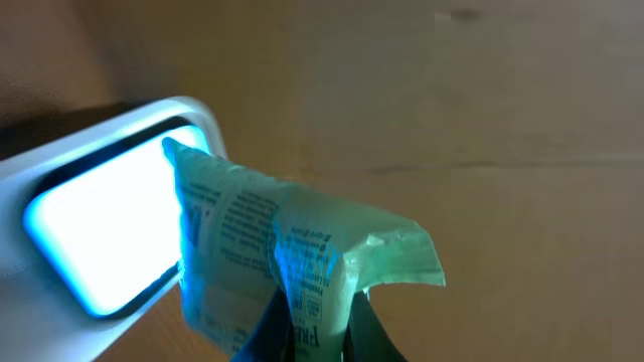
I want to know how far point (307, 233) is from the camera.

Roughly 3.4 inches

Need to know if point (212, 27) is further from the camera than point (102, 197). Write 1 for yes and 0 for no.

1

Answer this for the image: point (83, 241) closer to the camera than point (269, 124)? Write 1 for yes and 0 for no.

1

Estimate the camera's range to point (193, 249).

Roughly 4.6 inches

